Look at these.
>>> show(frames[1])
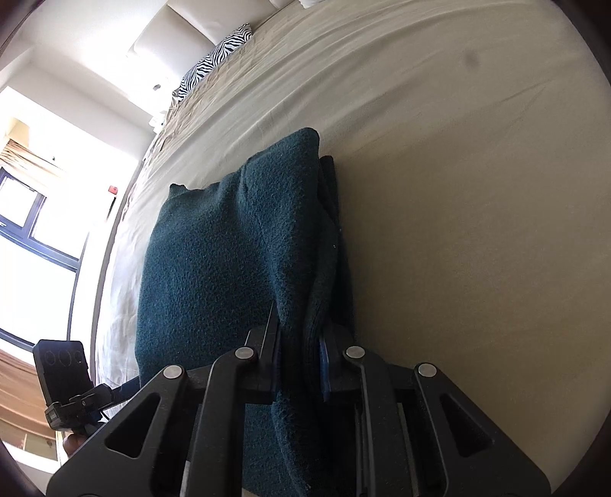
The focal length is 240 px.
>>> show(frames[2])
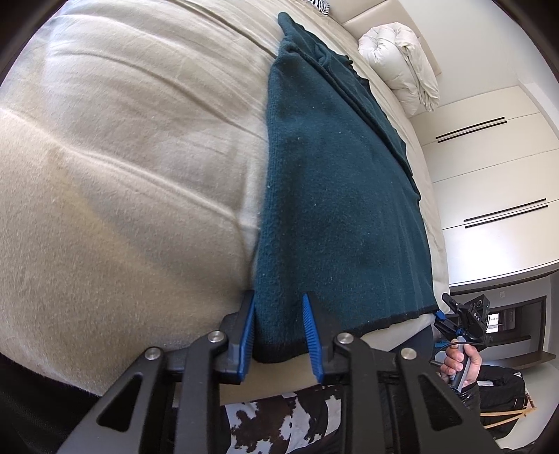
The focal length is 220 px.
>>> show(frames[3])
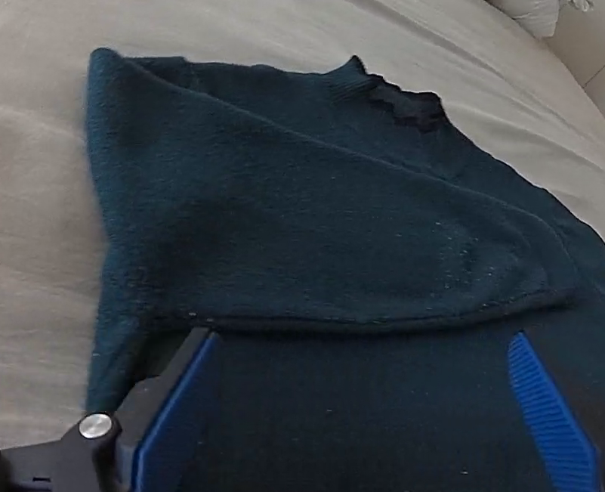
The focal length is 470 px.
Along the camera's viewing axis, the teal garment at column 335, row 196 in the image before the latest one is 18 centimeters out.
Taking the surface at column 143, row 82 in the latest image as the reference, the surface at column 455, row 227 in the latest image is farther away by 9 centimeters.
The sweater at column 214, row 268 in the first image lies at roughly 14 centimeters from the camera.
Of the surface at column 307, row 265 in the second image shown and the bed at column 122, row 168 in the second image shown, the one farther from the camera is the surface at column 307, row 265 in the second image shown.
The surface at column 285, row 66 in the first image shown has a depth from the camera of 30 centimeters.
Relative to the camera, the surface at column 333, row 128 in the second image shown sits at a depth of 22 centimeters.
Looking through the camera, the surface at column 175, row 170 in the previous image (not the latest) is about 9 centimeters away.
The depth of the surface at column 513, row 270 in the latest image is 32 centimeters.
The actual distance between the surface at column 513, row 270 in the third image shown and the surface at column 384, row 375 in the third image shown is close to 16 centimeters.
